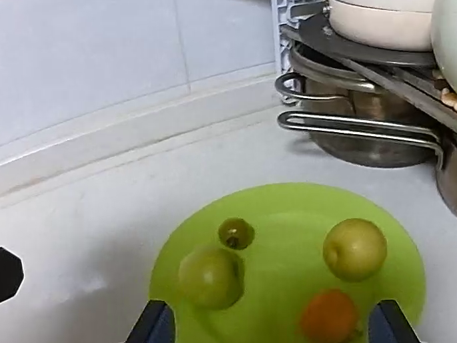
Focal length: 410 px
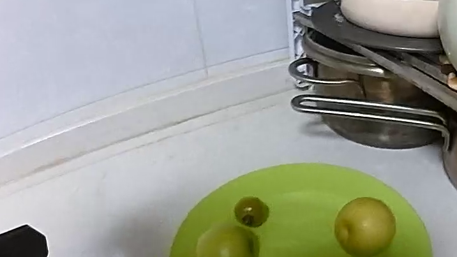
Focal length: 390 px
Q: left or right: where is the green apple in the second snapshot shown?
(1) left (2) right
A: (2) right
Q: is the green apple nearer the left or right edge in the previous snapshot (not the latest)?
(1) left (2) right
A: (2) right
